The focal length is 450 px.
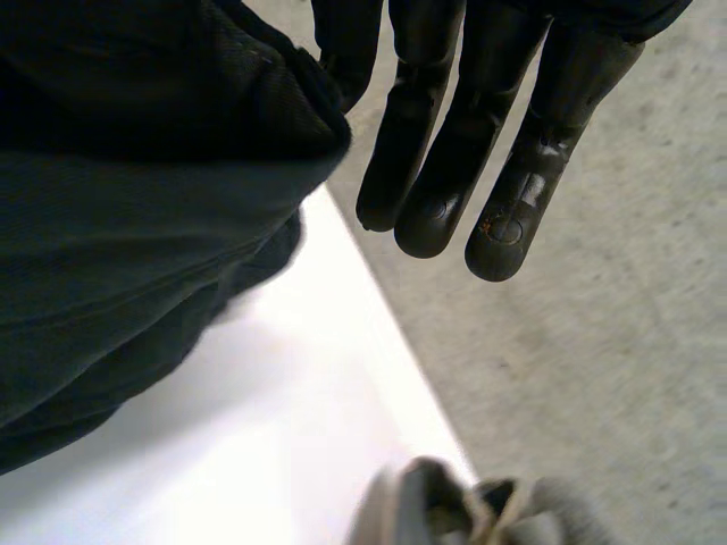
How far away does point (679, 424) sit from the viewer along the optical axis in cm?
53.6

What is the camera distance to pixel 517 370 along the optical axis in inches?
23.55

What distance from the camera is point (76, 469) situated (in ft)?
0.61

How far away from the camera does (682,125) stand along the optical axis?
52.1 cm

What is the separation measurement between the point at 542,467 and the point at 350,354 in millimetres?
335

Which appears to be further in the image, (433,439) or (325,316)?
(433,439)

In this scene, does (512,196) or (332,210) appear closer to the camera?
(512,196)

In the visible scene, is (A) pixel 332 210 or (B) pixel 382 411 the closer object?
(B) pixel 382 411

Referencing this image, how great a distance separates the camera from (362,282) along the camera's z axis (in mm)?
608

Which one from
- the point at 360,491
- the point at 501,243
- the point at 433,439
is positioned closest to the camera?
the point at 501,243

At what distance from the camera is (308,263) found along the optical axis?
48.0 centimetres

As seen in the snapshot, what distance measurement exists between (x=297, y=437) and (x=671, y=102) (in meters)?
0.56

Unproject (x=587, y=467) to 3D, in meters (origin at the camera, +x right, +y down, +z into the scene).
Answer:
(0.295, 0.257, 0.574)

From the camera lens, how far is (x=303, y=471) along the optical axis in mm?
306

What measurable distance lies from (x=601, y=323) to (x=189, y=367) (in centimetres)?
50.2

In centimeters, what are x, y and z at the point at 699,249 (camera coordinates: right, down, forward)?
(39.9, -2.3, 52.1)

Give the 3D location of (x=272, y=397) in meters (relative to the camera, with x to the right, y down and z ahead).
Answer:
(-0.062, 0.091, 0.316)

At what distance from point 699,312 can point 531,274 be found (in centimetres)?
19.3

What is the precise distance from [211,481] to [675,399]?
0.55 metres

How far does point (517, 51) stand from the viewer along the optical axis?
108 millimetres

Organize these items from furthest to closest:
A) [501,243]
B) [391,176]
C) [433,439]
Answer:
[433,439], [391,176], [501,243]

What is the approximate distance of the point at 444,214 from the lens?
12.5 cm

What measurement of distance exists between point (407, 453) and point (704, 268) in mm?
408
